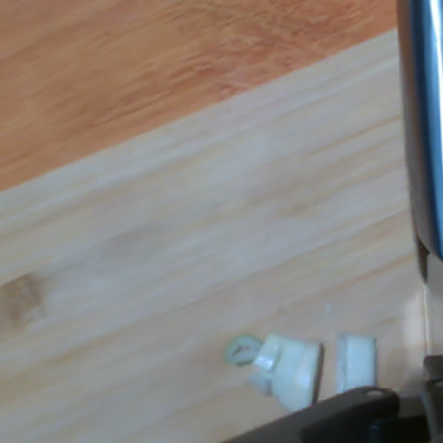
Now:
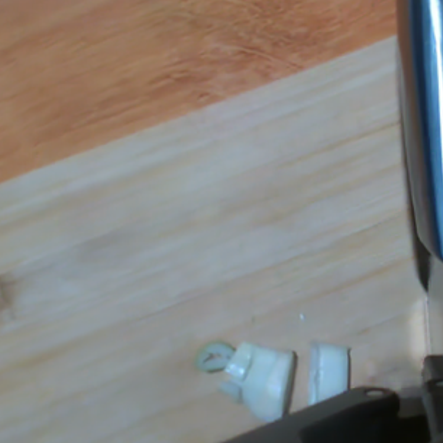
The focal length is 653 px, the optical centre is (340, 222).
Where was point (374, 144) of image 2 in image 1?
[396, 131]
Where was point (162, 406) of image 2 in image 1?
[195, 396]
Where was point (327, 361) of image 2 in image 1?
[355, 351]
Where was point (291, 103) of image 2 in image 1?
[312, 93]
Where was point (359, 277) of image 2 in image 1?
[385, 265]
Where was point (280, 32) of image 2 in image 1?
[298, 21]
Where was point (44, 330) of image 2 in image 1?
[76, 325]
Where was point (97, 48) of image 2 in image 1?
[117, 43]
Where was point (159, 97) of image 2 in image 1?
[181, 91]
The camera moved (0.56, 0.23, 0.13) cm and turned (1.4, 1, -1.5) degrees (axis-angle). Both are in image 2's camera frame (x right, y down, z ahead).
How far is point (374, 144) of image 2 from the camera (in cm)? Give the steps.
In image 1: (396, 131)
Lens distortion: small
With the camera's turn undone = (396, 131) rotated by (-1.4, -1, 1.5) degrees = (387, 149)
Disparity in x = 387 − 374 = 13 px
Pixels from centre = 387 − 340 = 47 px
Depth = (focal length × move right − pixels from centre × move ahead) ÷ disparity = (653 × 0.56 − 47 × 0.13) ÷ 13 = (365.68 − 6.11) ÷ 13 = 359.57 ÷ 13 = 27.7 cm
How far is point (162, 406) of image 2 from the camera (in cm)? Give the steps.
In image 1: (195, 396)
Lens distortion: small
With the camera's turn undone = (195, 396) rotated by (-1.4, -1, 1.5) degrees = (177, 410)
Disparity in x = 177 − 162 = 15 px
Pixels from centre = 177 − 340 = -163 px
Depth = (focal length × move right − pixels from centre × move ahead) ÷ disparity = (653 × 0.56 − (-163) × 0.13) ÷ 15 = (365.68 − (-21.19)) ÷ 15 = 386.87 ÷ 15 = 25.8 cm
